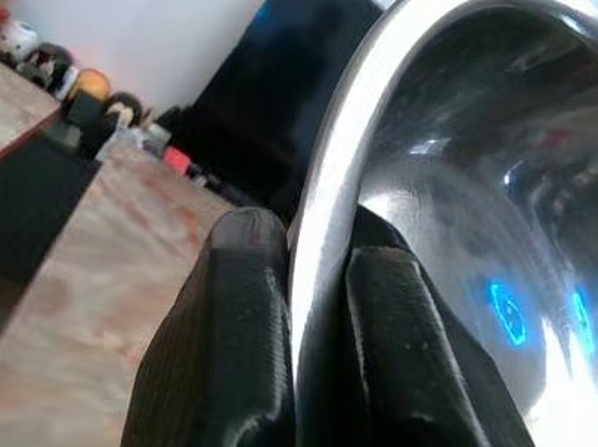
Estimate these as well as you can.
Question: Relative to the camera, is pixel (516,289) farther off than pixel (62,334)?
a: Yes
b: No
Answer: b

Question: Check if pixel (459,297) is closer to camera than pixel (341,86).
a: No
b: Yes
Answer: a

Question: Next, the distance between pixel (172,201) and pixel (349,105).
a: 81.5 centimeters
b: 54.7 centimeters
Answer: a

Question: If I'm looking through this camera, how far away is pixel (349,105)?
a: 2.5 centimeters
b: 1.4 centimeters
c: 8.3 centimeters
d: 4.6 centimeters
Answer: c

